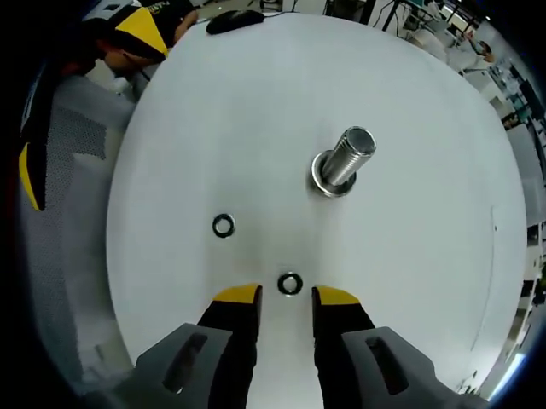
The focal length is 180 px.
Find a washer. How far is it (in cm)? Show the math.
Position in the image: (290, 283)
Edges: (277, 284), (303, 284)
Size in pixels = 303 - 277 = 26 px
Actual size ~ 2.0 cm
Depth = focal length * actual size / size in pixels = 180 * 2.0 / 26 = 13.8 cm
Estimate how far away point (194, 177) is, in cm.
14.6
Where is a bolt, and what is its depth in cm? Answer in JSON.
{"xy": [345, 161], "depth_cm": 9.2}
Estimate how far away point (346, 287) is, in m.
0.130
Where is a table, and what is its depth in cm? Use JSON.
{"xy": [257, 102], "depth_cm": 16.0}
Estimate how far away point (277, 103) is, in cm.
15.9
